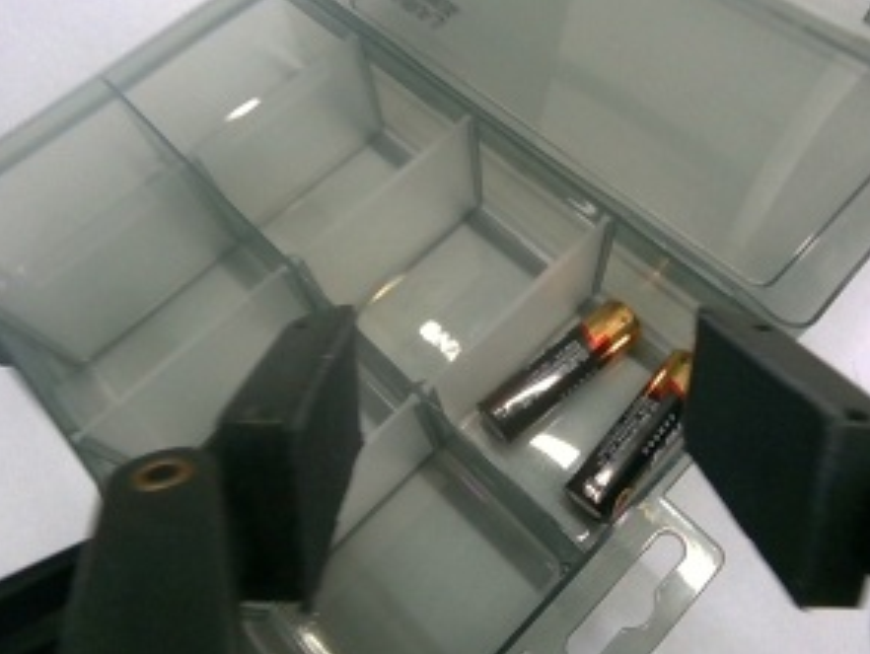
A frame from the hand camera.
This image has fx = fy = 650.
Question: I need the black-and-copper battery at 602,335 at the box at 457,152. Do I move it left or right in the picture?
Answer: left

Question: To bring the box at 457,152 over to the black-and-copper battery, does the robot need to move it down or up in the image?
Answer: down

